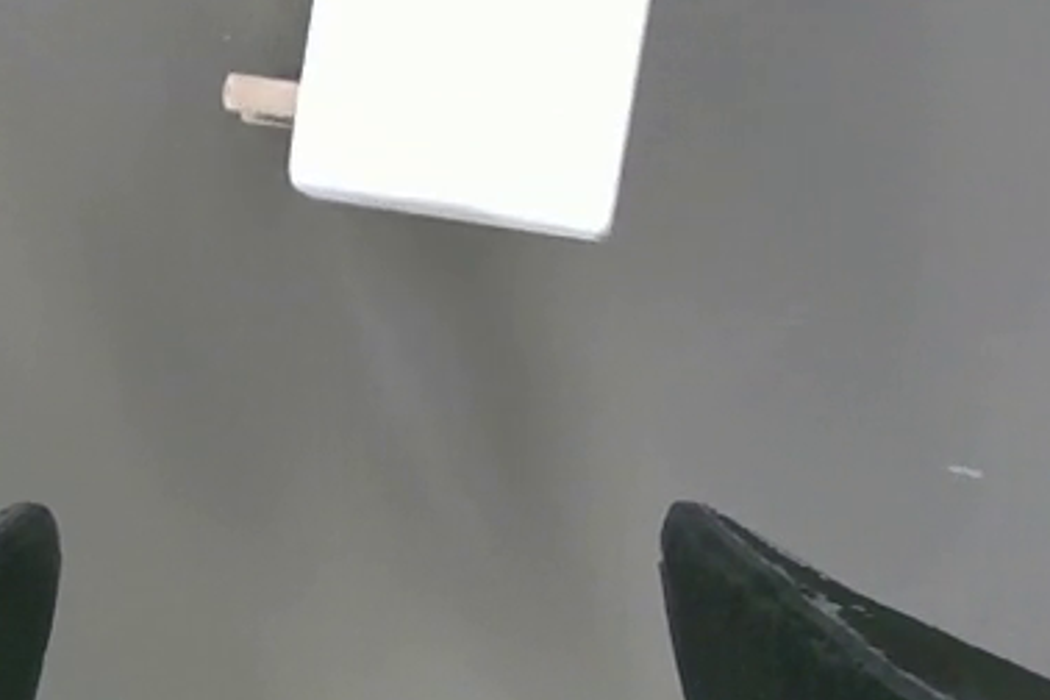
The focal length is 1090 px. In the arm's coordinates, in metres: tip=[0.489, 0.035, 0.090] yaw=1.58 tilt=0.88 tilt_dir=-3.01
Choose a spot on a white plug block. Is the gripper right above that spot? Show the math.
White plug block: at (476, 37)
Going straight down, the gripper lands at: (415, 479)
Error right in the picture ≈ 0.014 m
Error up in the picture ≈ 0.076 m
Picture right, in the arm's axes = (cos(yaw), sin(yaw)) = (cos(1.58), sin(1.58)) = (-0.009, 1.000)
Picture up, in the arm's axes = (-sin(yaw), cos(yaw)) = (-1.000, -0.009)
Move = error right × picture right + error up × picture up = 0.014 × (-0.009, 1.000) + 0.076 × (-1.000, -0.009) = (-0.076, 0.013) m
Target = tip + move = (0.489, 0.035) + (-0.076, 0.013) = (0.413, 0.048) m
Distance to move = √((-0.076)² + 0.013²) = 0.077 m
Lined up (within 0.02 m)? 0.077 ≥ 0.02, so no
